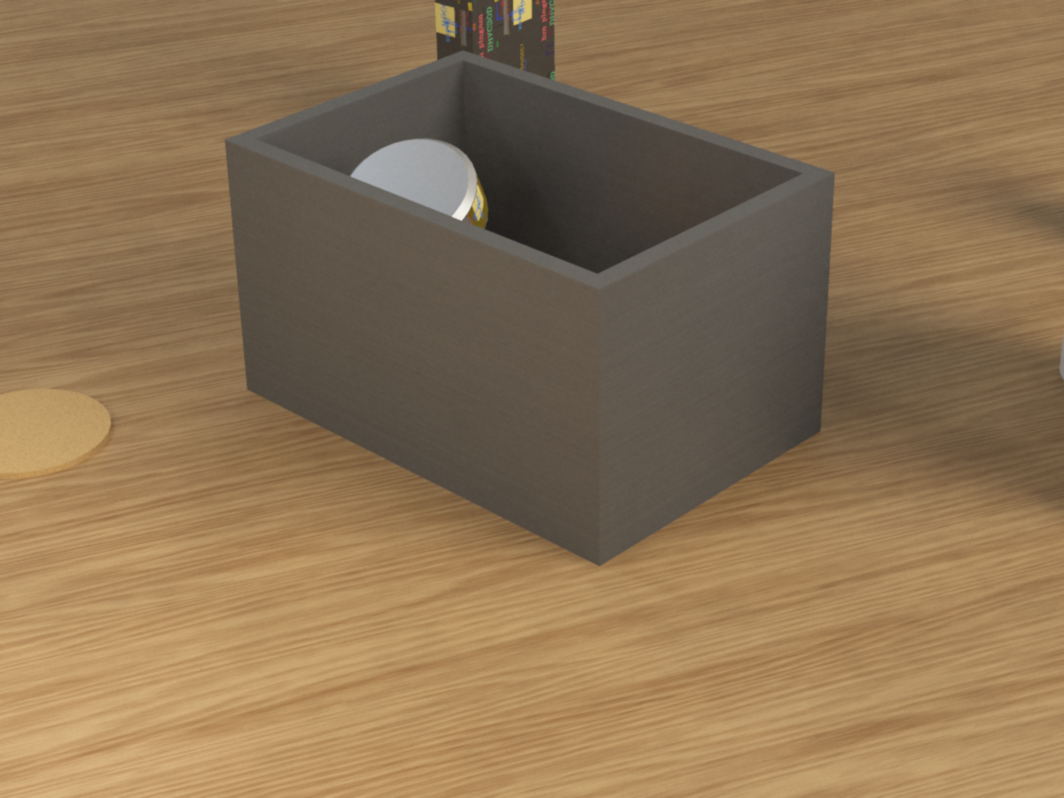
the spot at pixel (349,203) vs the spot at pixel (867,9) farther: the spot at pixel (867,9)
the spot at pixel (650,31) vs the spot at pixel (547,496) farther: the spot at pixel (650,31)
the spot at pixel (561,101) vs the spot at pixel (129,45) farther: the spot at pixel (129,45)
